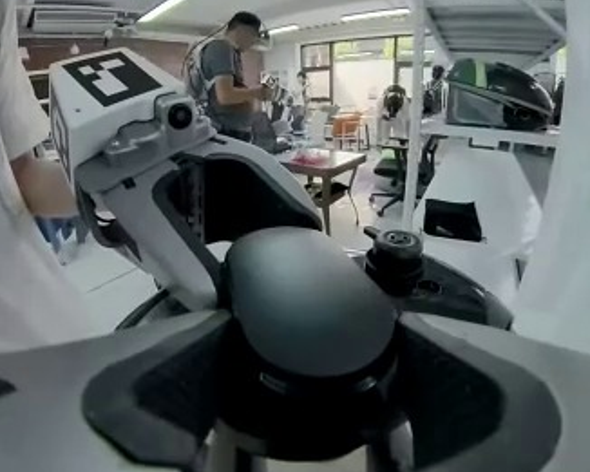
1. Need depth of the point at (536, 40) from the camera. Use inches. Leave out the unit.
31.3
2. Find the depth of the point at (299, 366). Use inches. Leave out the unit.
3.7
3. Tell me the distance between the camera and the point at (323, 89). Use inches. Leave out the unit.
197.2
4. Distance between the point at (212, 268) and the point at (323, 89) please
Use inches. Leave out the unit.
226.4
5. From the viewpoint of this shot, is the point at (102, 205) under 10 inches away? Reply YES or NO.
YES
